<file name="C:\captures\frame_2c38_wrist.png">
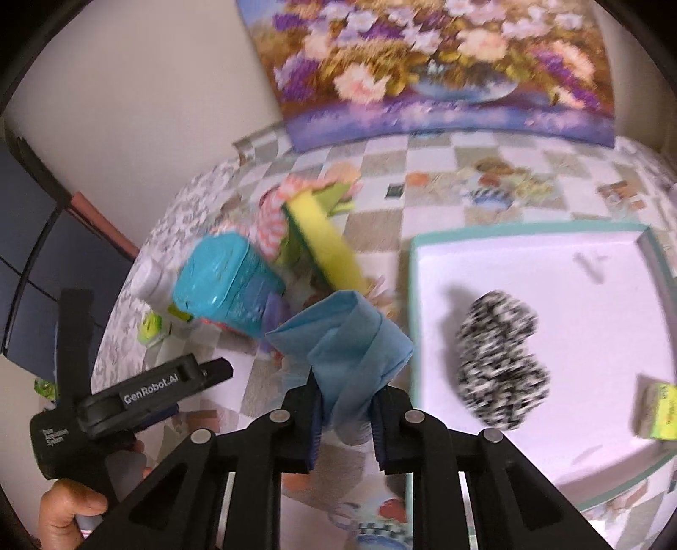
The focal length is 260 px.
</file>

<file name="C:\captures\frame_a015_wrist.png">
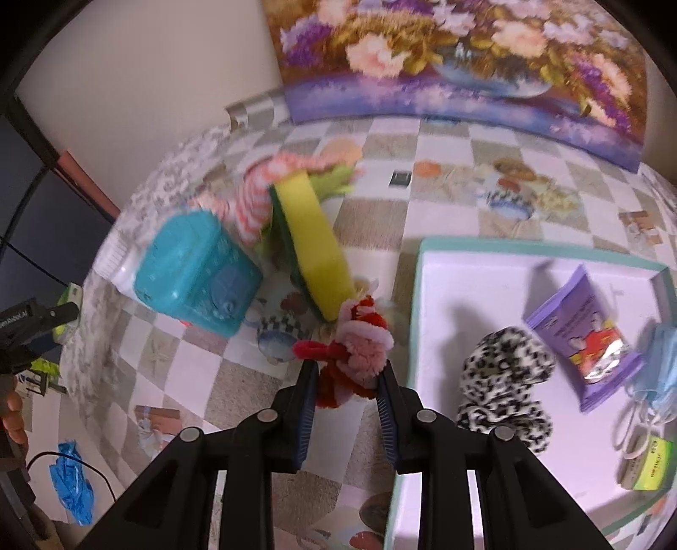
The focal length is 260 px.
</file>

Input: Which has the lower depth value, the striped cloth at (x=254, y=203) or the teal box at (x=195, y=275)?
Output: The teal box, it seems.
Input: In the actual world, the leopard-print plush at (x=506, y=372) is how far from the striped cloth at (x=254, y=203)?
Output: Just about 20.5 centimetres.
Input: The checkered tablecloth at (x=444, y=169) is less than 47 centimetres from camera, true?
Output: yes
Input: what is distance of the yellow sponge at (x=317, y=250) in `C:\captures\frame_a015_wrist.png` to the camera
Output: Roughly 14.0 centimetres.
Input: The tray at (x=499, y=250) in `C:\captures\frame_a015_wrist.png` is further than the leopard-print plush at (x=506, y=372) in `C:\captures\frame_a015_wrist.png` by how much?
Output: Something like 4.8 centimetres.
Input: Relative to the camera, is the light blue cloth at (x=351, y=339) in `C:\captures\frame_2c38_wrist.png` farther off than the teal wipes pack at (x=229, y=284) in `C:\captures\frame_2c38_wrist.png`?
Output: no
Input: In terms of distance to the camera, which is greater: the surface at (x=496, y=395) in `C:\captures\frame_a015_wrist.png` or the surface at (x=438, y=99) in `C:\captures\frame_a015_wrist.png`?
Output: The surface at (x=438, y=99) in `C:\captures\frame_a015_wrist.png` is farther.
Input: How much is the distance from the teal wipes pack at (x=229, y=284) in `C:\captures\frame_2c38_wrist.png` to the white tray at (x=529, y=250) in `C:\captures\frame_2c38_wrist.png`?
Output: My estimate is 26.8 centimetres.
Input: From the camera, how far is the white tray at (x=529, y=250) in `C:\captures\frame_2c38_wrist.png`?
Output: The depth is 19.3 centimetres.
